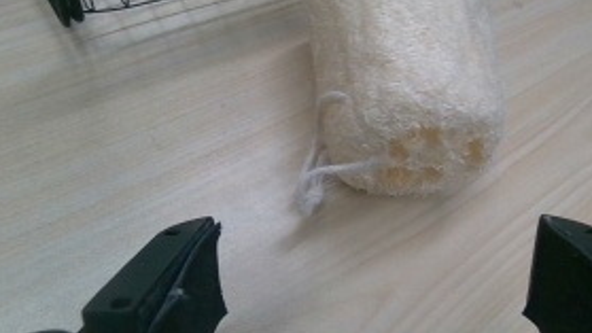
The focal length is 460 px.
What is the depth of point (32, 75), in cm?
15.9
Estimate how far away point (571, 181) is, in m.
0.208
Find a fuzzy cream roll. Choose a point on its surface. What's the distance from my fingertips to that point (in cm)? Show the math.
Where the fingertips would meet: at (370, 247), depth ≈ 11.4 cm
Fuzzy cream roll: at (404, 60), depth ≈ 13.3 cm
Forward = object depth - fingertip depth = 13.3 - 11.4 = 1.9 cm
Right of the fingertips ≈ 1.1 cm
Down from the fingertips ≈ -5.3 cm
Distance = √(forward² + right² + down²) = √(1.9² + 1.1² + (-5.3)²) = 5.7 cm
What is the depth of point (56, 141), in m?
0.152
